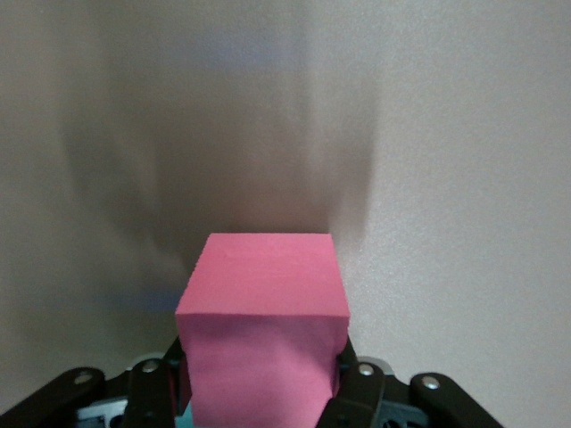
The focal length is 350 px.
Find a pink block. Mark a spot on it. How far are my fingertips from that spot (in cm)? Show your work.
Where the fingertips would meet: pixel (266, 348), depth ≈ 16.4 cm
Pink block: pixel (262, 311), depth ≈ 11.4 cm
Ahead = object depth - fingertip depth = 11.4 - 16.4 = -5.0 cm
Right of the fingertips ≈ 0.2 cm
Down from the fingertips ≈ -3.1 cm
Straight-line distance = √(ahead² + right² + down²) = √((-5.0)² + 0.2² + (-3.1)²) = 5.9 cm
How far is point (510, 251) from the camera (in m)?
0.17
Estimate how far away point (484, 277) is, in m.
0.17
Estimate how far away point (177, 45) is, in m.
0.15
